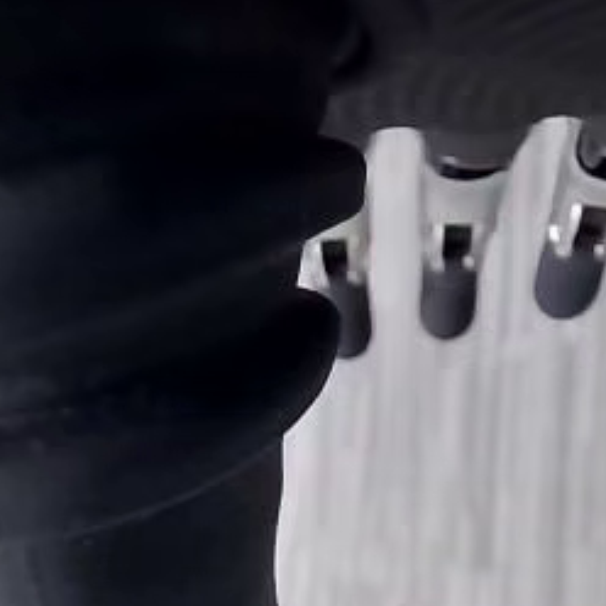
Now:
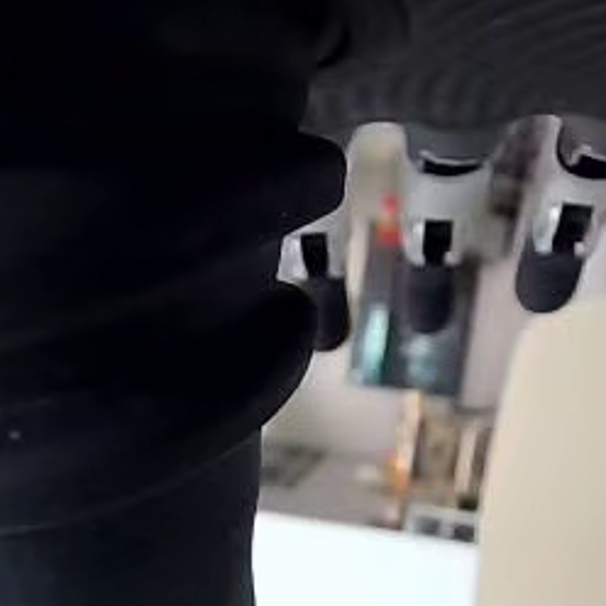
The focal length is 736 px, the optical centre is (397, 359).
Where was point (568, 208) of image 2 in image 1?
on the gripper
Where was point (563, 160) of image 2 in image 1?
on the gripper
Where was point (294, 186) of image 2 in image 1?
on the gripper
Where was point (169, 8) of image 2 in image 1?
on the gripper
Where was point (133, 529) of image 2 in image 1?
on the gripper
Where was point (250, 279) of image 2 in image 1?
on the gripper
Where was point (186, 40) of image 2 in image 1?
on the gripper
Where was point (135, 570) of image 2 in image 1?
on the gripper
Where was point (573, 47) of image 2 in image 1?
on the gripper
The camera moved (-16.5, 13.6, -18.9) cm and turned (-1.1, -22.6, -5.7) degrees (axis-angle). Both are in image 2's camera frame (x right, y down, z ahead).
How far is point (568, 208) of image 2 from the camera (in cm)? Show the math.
Same point in image 1: it moves with the camera, so can't triangulate
Depth by eye: about 14.6 cm
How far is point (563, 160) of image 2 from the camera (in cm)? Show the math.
Same point in image 1: it moves with the camera, so can't triangulate
Depth by eye: about 13.7 cm
